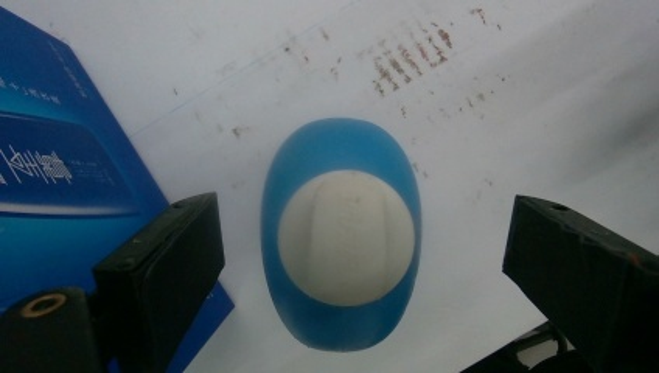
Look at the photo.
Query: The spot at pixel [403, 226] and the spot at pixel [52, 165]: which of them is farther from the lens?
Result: The spot at pixel [52, 165].
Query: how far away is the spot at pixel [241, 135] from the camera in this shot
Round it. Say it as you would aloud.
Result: Twenty-seven centimetres.
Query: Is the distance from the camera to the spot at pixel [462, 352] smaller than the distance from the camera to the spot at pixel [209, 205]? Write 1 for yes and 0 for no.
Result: 0
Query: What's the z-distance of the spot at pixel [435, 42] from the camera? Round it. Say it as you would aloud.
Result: Twenty-seven centimetres.
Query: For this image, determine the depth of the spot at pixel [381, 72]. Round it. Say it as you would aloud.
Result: Twenty-seven centimetres.
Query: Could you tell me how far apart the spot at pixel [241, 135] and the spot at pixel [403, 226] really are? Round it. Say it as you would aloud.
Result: Twenty-one centimetres.
